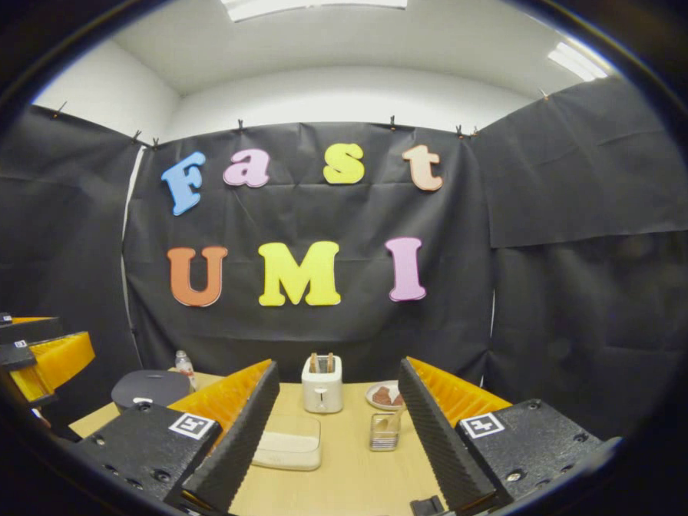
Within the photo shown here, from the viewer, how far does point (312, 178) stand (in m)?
1.148

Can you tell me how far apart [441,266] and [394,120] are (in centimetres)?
98.4

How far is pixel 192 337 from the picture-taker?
961 millimetres

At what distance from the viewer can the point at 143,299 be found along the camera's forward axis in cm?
90.9

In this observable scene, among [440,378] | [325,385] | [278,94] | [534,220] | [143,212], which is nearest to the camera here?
[440,378]

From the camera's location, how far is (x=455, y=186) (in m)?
1.176

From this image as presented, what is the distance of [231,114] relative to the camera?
1.102m

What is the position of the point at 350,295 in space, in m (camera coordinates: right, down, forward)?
(0.031, 0.193, 1.123)

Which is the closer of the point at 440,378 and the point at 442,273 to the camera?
the point at 440,378

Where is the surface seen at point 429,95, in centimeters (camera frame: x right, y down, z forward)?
(61.4, -130.0, 129.7)

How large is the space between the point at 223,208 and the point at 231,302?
1.652 ft

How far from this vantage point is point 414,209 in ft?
3.912

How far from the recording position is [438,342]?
1105 mm

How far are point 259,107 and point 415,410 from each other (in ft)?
5.258

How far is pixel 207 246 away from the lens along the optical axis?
3.390 ft

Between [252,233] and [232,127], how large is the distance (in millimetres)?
727

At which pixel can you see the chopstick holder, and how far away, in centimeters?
(384, 431), 48.2 centimeters

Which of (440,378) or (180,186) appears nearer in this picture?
(440,378)
